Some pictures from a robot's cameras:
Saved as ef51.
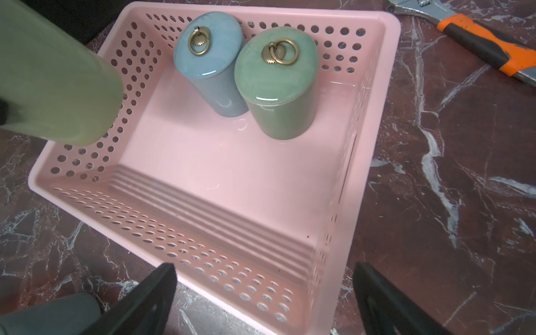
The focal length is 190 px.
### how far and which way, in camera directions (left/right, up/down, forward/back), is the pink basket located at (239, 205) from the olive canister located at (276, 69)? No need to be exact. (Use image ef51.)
4 cm to the left; 12 cm down; 7 cm forward

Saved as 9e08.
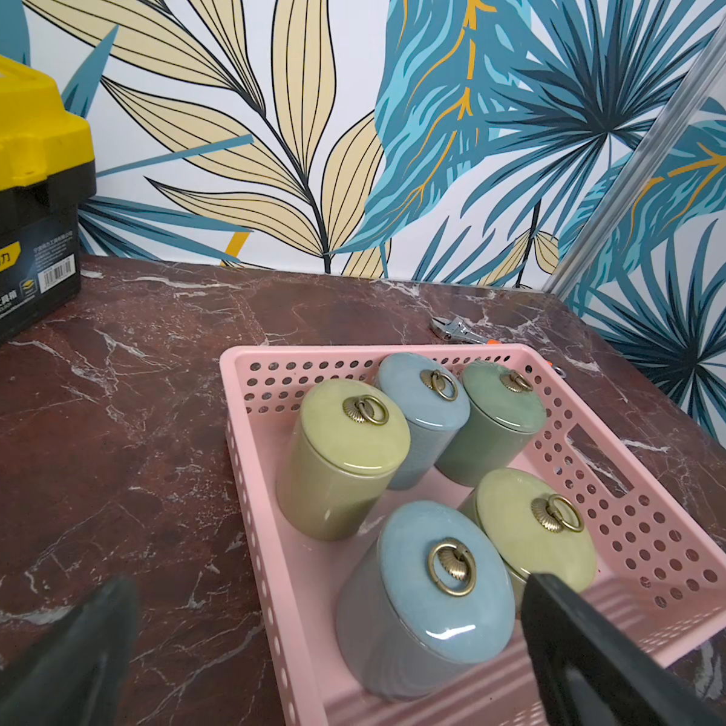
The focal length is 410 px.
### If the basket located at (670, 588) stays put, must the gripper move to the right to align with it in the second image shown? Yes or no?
yes

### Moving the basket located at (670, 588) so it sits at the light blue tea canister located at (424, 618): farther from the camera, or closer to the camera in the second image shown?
closer

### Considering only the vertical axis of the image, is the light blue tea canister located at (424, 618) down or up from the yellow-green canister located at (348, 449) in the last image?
down

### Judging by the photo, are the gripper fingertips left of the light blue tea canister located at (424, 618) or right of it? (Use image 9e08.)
left

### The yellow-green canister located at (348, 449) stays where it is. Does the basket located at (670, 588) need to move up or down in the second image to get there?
up

